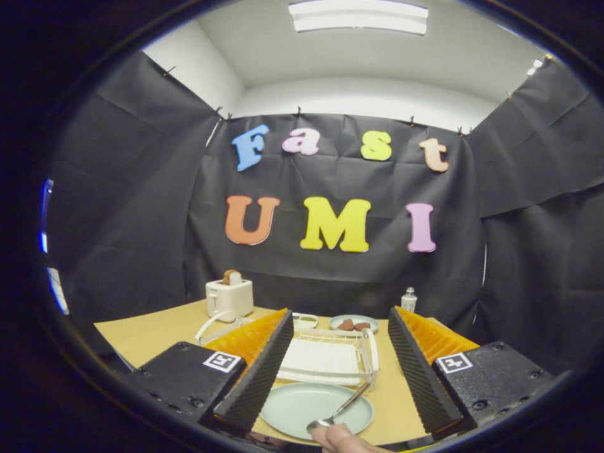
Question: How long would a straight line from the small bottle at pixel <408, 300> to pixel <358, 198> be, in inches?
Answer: 25.3

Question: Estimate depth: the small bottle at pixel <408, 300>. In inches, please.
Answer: 24.5

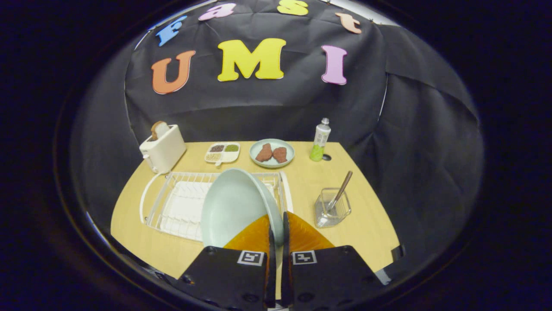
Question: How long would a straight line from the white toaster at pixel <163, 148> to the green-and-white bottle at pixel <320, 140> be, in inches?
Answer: 25.4

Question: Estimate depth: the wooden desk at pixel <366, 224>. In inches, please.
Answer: 13.7

